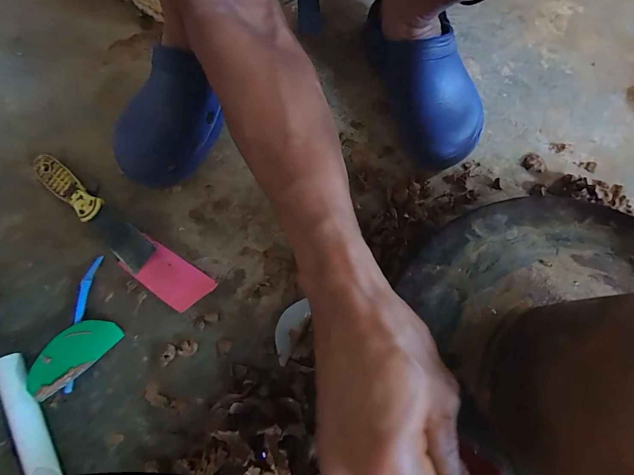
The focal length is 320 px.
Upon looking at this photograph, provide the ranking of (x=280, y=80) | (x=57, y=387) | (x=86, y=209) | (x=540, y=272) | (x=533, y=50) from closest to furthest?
(x=280, y=80), (x=540, y=272), (x=57, y=387), (x=86, y=209), (x=533, y=50)

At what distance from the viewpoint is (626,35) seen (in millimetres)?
470

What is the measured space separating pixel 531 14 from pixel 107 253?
70.0 cm

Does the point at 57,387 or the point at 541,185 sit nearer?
the point at 57,387

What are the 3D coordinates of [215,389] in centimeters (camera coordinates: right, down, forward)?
(-10.1, 15.4, 33.3)

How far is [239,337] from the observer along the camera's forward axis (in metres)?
0.349

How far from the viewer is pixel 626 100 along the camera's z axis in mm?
432

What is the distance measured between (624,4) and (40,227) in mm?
915

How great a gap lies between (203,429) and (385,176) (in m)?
0.336

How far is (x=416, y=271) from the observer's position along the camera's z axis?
0.896ft

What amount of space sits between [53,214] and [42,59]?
0.263 metres

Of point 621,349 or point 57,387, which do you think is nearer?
point 621,349

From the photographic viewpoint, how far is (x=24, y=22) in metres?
0.495

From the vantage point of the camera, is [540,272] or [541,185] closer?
[540,272]

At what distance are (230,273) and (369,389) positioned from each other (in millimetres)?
249

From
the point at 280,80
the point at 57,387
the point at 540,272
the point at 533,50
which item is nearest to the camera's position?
the point at 280,80

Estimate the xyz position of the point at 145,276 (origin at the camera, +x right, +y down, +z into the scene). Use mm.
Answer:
(-193, 44, 371)

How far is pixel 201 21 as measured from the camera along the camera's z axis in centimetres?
22.4

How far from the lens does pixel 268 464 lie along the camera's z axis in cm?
27.1

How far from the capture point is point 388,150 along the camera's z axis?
414mm

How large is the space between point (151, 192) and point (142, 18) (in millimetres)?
287

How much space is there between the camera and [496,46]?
46.5 cm

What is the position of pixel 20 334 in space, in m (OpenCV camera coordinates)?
(-0.315, 0.103, 0.360)
